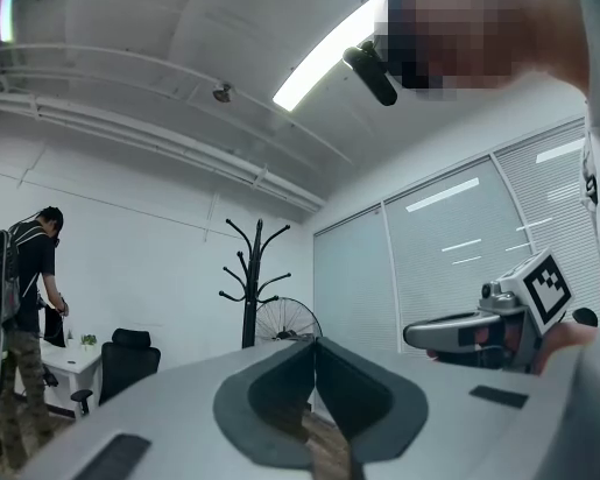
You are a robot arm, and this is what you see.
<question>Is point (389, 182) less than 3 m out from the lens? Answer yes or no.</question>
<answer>Yes.</answer>
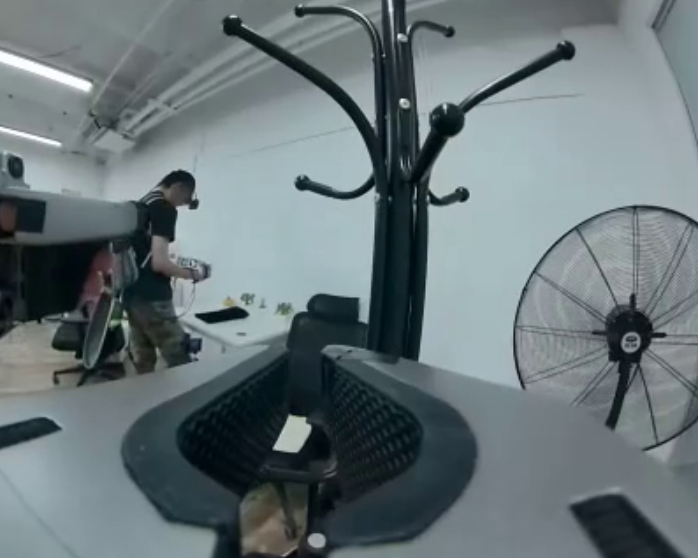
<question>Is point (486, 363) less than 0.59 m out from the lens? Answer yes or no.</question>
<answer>No.</answer>
